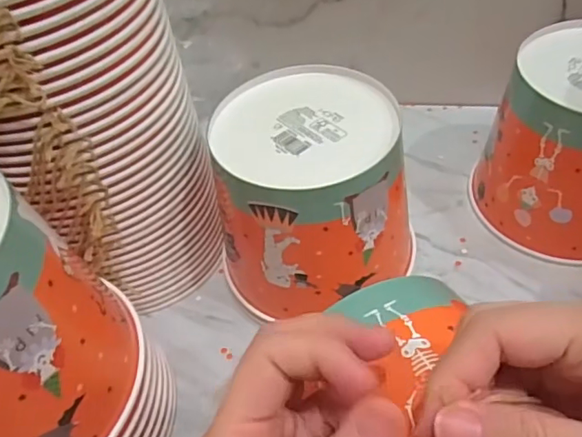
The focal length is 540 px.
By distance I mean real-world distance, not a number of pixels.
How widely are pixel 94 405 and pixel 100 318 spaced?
0.156 feet

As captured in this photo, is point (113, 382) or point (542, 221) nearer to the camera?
point (113, 382)

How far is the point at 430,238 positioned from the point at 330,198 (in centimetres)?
17.2

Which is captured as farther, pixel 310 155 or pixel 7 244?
pixel 310 155

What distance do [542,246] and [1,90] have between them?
39.9 centimetres

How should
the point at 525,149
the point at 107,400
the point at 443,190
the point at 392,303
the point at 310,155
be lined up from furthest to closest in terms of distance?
the point at 443,190
the point at 525,149
the point at 310,155
the point at 107,400
the point at 392,303

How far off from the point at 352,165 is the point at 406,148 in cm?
24.1

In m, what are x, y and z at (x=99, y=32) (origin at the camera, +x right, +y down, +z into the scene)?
(-0.109, -0.106, 0.313)

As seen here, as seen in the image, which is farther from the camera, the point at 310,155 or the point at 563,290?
the point at 563,290

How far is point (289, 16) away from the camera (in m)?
0.54

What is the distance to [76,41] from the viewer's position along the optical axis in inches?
11.88

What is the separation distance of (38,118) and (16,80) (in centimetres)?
2.5

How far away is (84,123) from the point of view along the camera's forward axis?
31.6 cm

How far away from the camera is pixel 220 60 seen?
0.59 metres

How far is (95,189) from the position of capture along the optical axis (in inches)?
13.59

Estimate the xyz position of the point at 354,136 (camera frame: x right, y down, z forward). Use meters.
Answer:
(0.043, -0.055, 0.360)

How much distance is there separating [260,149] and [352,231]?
0.08 meters

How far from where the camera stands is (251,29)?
565 mm

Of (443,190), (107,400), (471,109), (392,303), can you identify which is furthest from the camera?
(471,109)

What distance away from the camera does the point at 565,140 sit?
14.74 inches

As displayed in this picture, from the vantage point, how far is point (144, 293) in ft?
1.39

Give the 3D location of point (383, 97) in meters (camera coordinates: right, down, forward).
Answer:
(0.066, -0.085, 0.377)

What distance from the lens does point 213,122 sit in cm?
37.9
